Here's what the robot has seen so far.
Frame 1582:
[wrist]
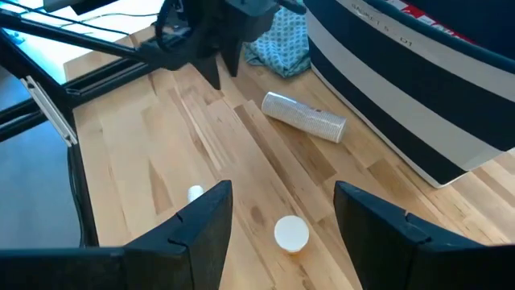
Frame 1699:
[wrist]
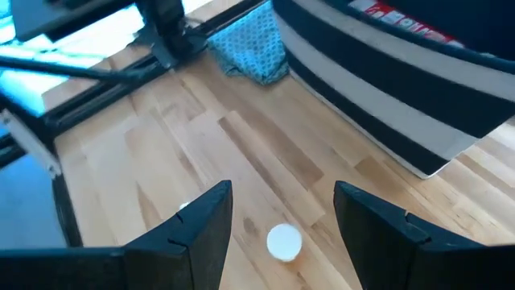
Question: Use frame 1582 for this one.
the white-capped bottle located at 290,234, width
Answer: 4.6 centimeters.

